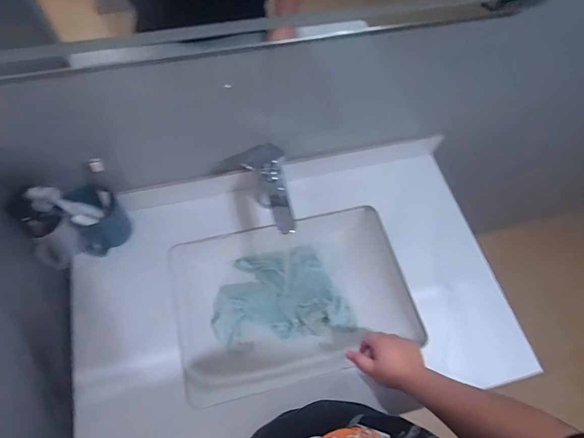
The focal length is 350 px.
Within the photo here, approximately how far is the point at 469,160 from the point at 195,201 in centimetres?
62.3

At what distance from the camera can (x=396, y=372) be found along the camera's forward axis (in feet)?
1.850

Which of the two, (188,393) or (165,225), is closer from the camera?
(188,393)

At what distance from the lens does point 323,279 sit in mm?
798

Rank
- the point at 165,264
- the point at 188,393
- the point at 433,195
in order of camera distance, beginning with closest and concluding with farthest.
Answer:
the point at 188,393
the point at 165,264
the point at 433,195

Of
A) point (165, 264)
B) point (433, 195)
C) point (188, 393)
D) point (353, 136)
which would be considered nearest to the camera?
point (188, 393)

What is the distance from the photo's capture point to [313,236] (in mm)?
824

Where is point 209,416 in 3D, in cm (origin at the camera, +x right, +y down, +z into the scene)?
(-13.7, 32.8, 56.6)

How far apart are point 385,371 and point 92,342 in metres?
0.499

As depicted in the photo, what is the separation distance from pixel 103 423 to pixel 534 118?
0.915 meters

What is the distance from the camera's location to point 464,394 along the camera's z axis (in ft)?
1.550

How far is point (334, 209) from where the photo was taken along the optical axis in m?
0.776

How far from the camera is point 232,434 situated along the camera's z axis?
0.554 metres

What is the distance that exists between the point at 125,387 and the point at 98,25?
2065 millimetres

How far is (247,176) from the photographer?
2.389 feet

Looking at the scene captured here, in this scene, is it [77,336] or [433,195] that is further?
[433,195]

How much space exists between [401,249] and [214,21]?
74.9cm

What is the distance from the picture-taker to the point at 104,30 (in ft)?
6.412

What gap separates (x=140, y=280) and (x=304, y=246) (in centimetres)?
36.7

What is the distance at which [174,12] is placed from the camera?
0.888 m

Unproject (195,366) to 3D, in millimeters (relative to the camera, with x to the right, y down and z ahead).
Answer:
(-182, 280, 650)

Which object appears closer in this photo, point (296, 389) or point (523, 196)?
point (296, 389)

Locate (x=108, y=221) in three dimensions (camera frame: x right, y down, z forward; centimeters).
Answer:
(-34.0, 0.6, 63.7)
